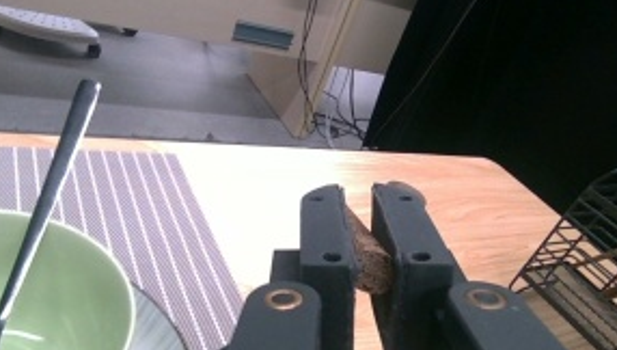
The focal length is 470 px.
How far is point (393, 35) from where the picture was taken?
5.918ft

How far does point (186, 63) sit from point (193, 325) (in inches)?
78.44

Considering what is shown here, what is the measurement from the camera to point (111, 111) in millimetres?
1589

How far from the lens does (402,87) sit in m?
1.605

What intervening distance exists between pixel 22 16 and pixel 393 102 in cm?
134.7

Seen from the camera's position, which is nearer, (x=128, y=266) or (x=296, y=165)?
(x=128, y=266)

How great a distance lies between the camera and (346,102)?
6.799ft

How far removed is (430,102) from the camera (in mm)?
1597

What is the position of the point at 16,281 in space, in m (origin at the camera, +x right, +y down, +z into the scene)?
(-0.128, 0.047, 0.201)

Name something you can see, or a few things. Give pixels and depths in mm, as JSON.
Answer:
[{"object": "metal spoon", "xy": [33, 232], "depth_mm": 206}]

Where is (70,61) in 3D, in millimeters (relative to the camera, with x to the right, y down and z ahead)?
(-888, -421, 1760)

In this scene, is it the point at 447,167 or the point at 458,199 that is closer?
the point at 458,199

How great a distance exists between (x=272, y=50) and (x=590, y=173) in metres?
1.053

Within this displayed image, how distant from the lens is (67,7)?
1.290 metres

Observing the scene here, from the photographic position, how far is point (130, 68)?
189.4cm

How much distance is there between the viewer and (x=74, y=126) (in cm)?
21.8

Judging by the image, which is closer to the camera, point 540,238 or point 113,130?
point 540,238

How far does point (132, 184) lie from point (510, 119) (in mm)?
1434
